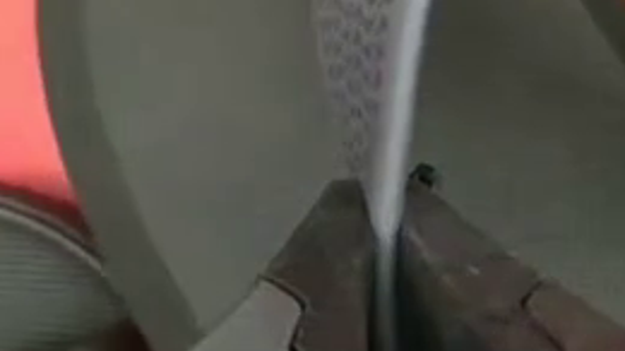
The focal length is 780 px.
> Which is closest to the camera between the surface at x=87, y=280 and the surface at x=260, y=347?
The surface at x=260, y=347.
> Find the distance between the surface at x=268, y=280 and the camera. In inches, please.
2.9 inches.
> Check: the surface at x=284, y=104 nearer than 4 inches to camera? Write 1 for yes and 0 for no.
0
> From where this photo was taken, how far away is the surface at x=481, y=75? In inches, please.
6.3 inches.
> Say the depth of the surface at x=292, y=58. In inches, please.
6.0 inches.
